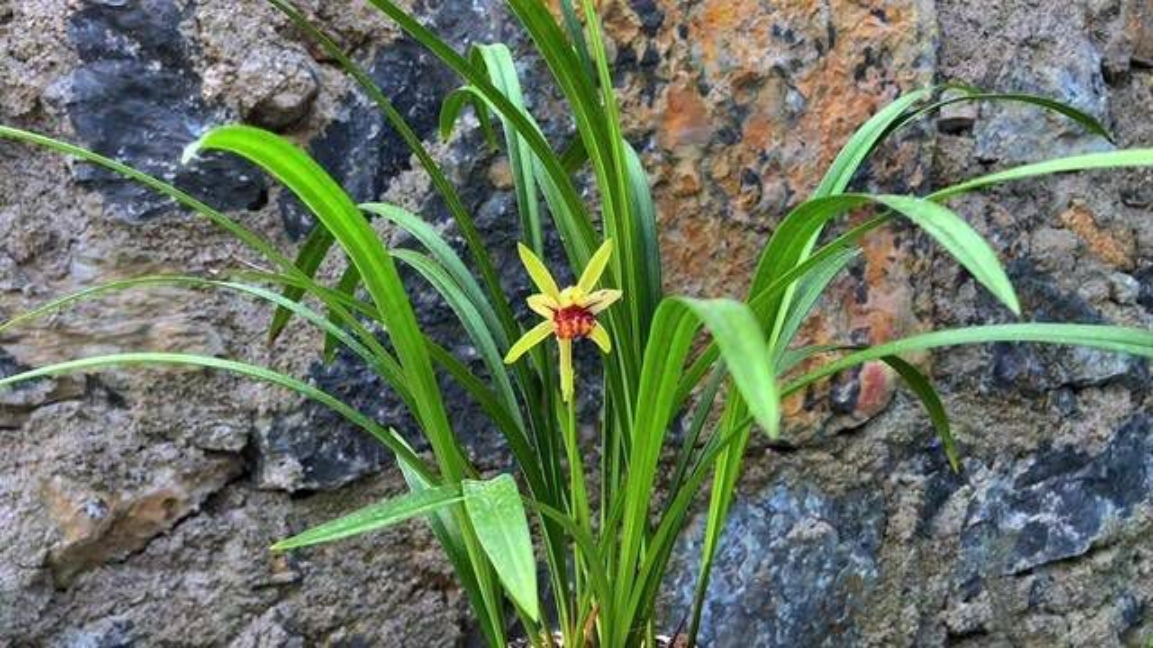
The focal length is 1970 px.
camera-nearest of the flower stem and the dark stone near [372, 134] = the flower stem
